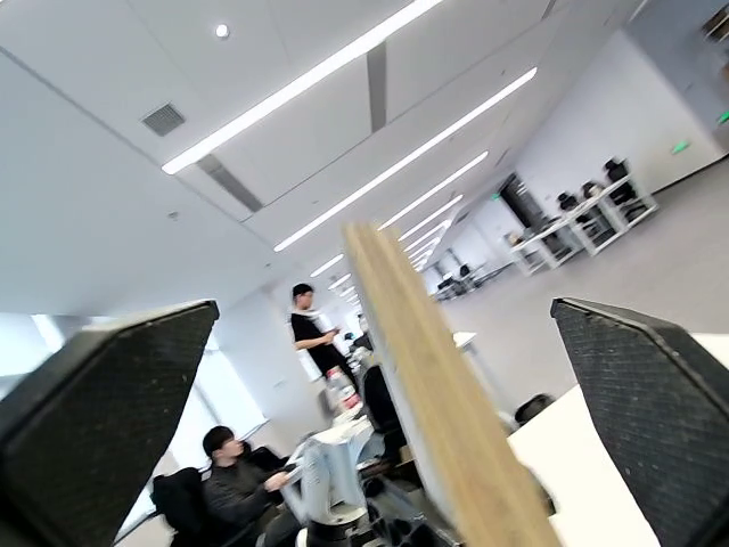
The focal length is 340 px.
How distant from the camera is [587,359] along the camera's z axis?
8.3cm

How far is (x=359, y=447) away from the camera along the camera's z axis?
0.249 meters

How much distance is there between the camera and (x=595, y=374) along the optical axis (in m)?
0.080

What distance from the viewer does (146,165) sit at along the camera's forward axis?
6.658 ft

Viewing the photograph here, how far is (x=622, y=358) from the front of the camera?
70 millimetres

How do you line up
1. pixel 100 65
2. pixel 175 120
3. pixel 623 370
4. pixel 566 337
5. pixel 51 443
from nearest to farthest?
pixel 51 443
pixel 623 370
pixel 566 337
pixel 100 65
pixel 175 120

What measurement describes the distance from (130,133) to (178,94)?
0.331m

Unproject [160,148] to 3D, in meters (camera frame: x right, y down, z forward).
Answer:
(-1.246, -0.801, 1.968)

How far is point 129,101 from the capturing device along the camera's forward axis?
165.3cm

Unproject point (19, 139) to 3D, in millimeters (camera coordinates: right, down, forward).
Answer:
(-1599, -667, 1512)

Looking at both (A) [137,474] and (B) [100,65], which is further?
(B) [100,65]

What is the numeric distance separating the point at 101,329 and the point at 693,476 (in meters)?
0.103

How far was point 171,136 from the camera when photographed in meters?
1.945

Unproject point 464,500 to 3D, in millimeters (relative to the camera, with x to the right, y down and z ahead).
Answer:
(28, 70, 115)

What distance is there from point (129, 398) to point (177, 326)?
1.9 centimetres

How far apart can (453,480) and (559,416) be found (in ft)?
2.260

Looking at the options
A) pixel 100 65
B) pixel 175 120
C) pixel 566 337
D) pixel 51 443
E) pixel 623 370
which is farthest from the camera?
pixel 175 120

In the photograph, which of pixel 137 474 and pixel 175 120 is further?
pixel 175 120

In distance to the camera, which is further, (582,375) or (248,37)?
(248,37)

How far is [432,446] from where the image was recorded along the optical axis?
135mm

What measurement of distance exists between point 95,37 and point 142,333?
1.954m

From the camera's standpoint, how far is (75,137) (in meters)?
1.652

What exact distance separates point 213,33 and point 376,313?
2.030 metres
